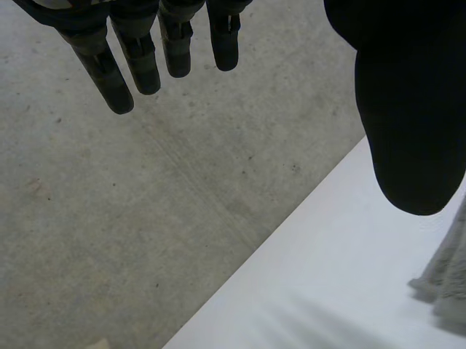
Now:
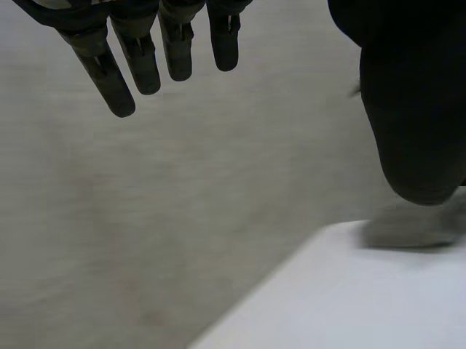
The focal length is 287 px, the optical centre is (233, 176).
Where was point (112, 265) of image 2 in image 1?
[192, 166]
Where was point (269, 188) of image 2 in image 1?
[332, 66]
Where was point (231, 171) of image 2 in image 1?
[285, 57]
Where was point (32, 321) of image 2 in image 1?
[142, 216]
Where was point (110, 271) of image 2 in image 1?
[191, 171]
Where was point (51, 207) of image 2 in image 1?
[127, 124]
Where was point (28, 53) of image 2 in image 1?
out of view
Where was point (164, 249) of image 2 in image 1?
[235, 144]
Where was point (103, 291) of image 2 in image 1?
[190, 188]
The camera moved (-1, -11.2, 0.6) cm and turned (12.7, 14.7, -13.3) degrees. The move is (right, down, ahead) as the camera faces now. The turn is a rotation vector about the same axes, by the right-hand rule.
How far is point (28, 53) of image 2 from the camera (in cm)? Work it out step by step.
Match in image 1: out of view, so can't triangulate
Depth by eye ≈ 59.1 cm
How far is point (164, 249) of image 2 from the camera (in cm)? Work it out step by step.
Match in image 1: (235, 144)
Lens distortion: small
Corrected for the turn = (235, 144) rotated by (-12.7, -14.7, 13.3) degrees = (160, 200)
Shift in y = 200 - 249 = -49 px
Pixels from centre = 200 - 176 = 24 px
Depth = (focal length · move down - pixels from centre · move ahead) / shift = (287 · (-11.2) - 24 · 0.6) / (-49) = (-3214.4 - 14.4) / (-49) = -3228.8 / (-49) = 65.9 cm
